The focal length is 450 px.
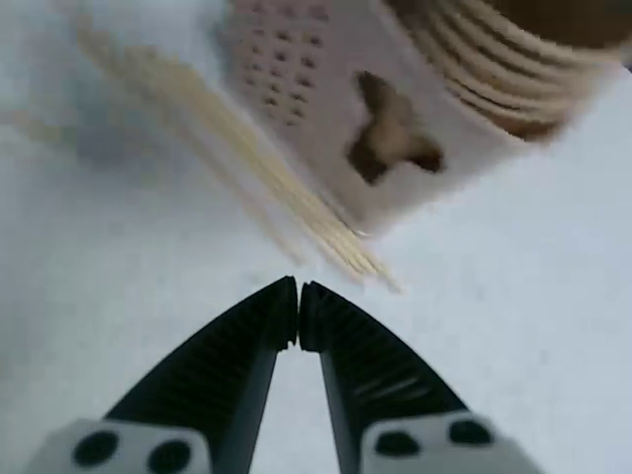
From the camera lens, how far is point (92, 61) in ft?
0.92

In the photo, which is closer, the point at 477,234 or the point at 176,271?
the point at 176,271

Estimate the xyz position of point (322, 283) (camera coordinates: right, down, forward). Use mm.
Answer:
(4, 30, 286)

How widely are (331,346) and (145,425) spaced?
0.04 metres

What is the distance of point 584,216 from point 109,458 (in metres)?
0.36

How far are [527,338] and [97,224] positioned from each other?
0.940ft

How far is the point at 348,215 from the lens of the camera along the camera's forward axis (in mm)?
280

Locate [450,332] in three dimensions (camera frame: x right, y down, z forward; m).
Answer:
(0.089, 0.063, 0.301)

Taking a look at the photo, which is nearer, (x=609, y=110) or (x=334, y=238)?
(x=334, y=238)

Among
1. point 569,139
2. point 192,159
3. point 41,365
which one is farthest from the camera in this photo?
point 569,139

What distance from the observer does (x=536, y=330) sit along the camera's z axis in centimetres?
31.7

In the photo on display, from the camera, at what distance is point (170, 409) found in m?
0.09

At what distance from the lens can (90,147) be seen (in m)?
0.27

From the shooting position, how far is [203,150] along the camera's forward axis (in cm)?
28.3

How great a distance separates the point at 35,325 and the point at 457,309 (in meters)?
0.25

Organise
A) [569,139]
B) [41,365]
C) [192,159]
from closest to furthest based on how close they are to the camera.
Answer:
[41,365]
[192,159]
[569,139]

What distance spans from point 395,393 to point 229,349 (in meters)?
0.04

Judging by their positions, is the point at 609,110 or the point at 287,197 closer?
the point at 287,197

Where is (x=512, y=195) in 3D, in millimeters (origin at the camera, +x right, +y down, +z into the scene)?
(143, -31, 333)

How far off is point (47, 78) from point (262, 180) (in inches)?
5.58

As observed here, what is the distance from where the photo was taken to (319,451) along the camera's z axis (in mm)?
268

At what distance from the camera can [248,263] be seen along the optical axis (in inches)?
10.88

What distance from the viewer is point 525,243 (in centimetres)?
32.8
